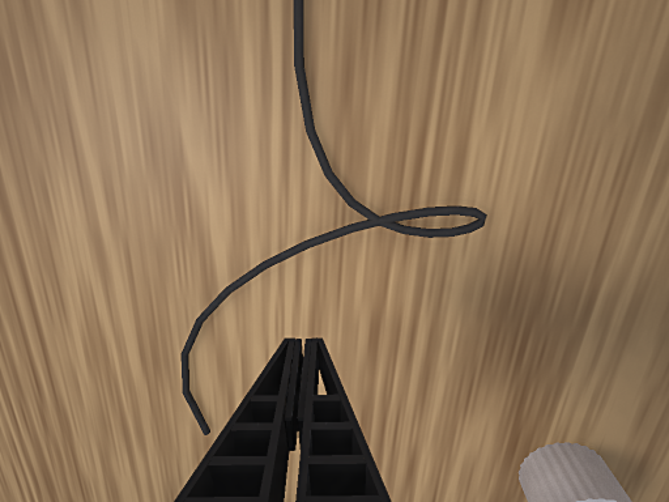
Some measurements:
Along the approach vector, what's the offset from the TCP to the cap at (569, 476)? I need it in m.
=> 0.027 metres
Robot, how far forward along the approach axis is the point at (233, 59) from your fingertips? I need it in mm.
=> 94 millimetres
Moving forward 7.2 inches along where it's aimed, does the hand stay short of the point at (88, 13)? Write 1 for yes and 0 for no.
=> 0
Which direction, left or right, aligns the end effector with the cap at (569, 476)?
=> right
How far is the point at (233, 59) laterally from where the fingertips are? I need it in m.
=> 0.034 metres to the left
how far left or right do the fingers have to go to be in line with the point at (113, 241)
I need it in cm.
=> 10.6 centimetres to the left
